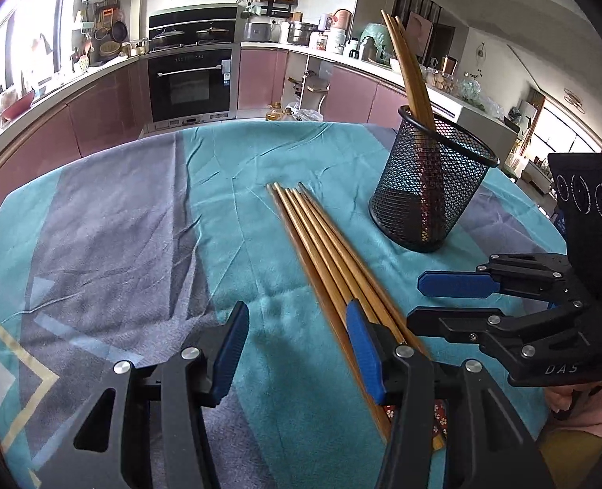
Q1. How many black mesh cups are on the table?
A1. Just one

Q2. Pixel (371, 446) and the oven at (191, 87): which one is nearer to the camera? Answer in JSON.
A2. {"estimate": "pixel (371, 446)"}

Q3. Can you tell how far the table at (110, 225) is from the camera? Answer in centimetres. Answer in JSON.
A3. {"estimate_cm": 15.3}

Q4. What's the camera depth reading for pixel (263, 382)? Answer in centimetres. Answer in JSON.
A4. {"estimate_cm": 10.7}

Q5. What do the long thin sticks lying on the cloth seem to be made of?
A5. Wood or bamboo

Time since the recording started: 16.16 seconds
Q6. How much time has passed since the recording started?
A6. 16.16 seconds have passed since the recording started.

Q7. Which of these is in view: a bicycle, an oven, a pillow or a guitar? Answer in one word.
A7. Oven

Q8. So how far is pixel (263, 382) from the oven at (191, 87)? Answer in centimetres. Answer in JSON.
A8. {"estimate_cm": 235.9}

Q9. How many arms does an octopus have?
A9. An octopus has eight arms.

